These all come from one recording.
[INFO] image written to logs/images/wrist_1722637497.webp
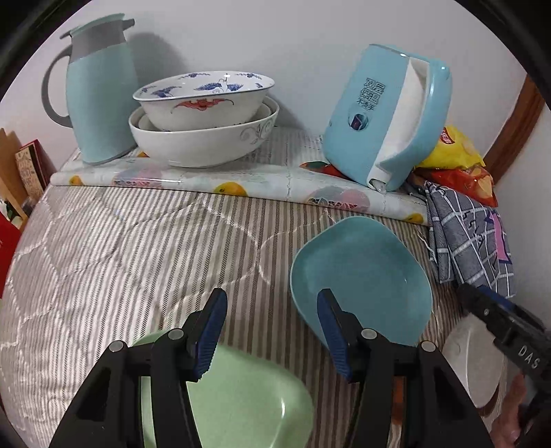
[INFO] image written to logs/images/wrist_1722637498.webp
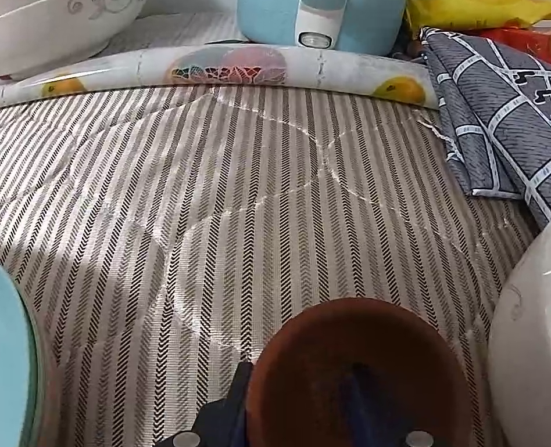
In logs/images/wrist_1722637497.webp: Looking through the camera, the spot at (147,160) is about 23.2 cm away.
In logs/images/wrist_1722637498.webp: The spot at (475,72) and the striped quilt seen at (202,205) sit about 17.8 cm from each other.
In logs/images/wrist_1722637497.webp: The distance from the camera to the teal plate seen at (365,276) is 20.1 cm.
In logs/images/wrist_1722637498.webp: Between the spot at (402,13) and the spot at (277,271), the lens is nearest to the spot at (277,271).
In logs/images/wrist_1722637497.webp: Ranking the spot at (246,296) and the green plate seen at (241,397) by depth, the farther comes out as the spot at (246,296).
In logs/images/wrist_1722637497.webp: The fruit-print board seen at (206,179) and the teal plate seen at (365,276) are 19.7 cm apart.
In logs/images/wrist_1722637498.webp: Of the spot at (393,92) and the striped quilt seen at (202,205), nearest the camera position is the striped quilt seen at (202,205).
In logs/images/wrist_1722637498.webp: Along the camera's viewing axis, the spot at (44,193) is 17.1 cm out.
